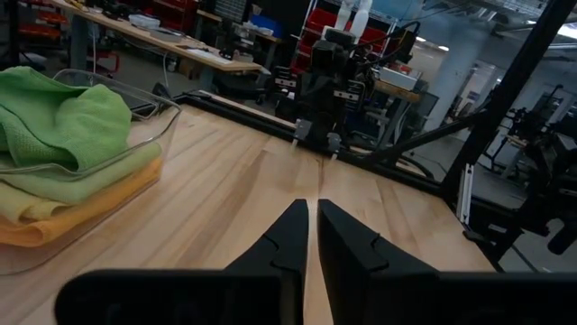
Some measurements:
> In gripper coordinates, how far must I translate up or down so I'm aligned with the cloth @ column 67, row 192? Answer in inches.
Down by 2.4 inches.
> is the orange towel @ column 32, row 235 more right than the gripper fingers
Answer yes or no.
No.
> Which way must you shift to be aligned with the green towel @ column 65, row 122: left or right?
Left.
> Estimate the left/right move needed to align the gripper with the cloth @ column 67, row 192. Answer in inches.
Left by 8.7 inches.
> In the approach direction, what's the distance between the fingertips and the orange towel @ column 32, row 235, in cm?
Approx. 11.9 centimeters.
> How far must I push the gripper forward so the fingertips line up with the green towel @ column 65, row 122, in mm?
Approx. 178 millimeters.
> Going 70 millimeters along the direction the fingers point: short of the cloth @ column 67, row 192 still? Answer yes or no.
Yes.
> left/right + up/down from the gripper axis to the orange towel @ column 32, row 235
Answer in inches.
Left by 9.3 inches, down by 3.5 inches.
